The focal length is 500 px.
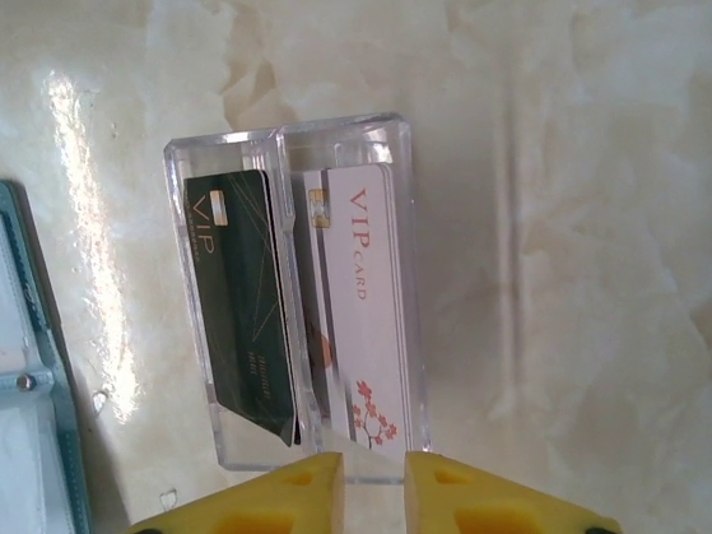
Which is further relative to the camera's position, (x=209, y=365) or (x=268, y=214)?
(x=209, y=365)

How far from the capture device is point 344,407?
0.158 m

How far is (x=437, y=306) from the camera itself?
19.7 centimetres

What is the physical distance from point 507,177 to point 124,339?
0.162 metres

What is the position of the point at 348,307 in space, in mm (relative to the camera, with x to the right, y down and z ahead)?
(-2, 12, 148)

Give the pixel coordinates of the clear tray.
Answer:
[347, 126]

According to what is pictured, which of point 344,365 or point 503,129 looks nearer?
point 344,365

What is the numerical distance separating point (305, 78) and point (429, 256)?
0.261 feet

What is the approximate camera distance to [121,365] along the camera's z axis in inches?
7.94

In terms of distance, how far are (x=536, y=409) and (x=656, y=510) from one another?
0.251 ft

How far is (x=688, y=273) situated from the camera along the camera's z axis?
0.636 ft

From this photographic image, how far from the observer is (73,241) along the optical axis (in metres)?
0.193

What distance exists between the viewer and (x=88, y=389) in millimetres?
204

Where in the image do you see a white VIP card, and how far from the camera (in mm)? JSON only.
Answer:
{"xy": [370, 301], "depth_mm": 142}

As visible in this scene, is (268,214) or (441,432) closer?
(268,214)

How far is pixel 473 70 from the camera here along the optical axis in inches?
7.14

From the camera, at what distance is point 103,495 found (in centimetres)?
21.2

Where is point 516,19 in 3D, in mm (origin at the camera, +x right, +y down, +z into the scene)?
(57, -88, 178)

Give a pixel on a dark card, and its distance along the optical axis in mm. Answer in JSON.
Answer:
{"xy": [238, 307], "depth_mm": 166}

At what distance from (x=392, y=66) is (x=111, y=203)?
11.5 centimetres
